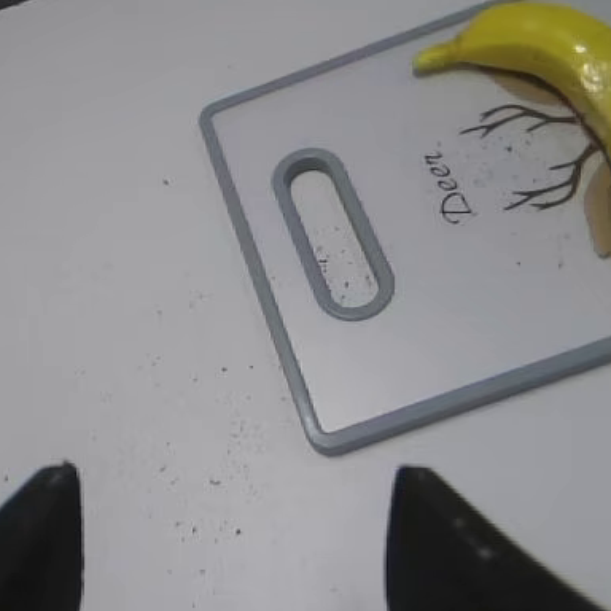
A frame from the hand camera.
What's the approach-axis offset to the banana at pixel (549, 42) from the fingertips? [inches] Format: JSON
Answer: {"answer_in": 12.6}
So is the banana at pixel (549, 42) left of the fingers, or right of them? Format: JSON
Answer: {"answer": "right"}
